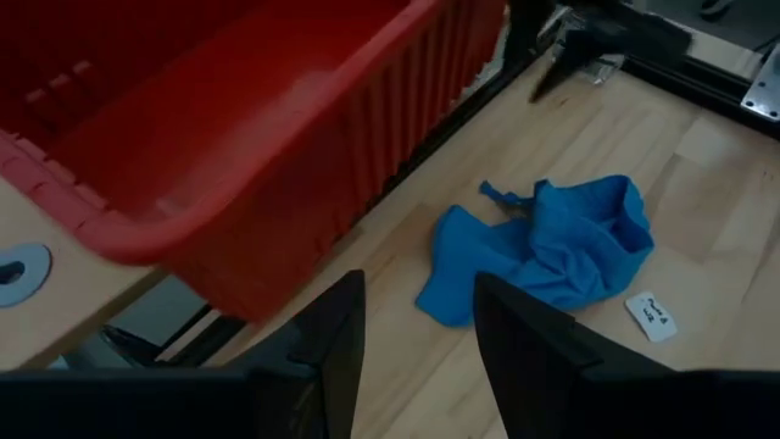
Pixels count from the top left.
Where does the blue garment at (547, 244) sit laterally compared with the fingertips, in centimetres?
Right by 14.5 cm.
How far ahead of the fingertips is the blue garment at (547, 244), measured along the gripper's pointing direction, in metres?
0.271 m.
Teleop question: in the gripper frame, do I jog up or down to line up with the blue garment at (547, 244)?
Down.
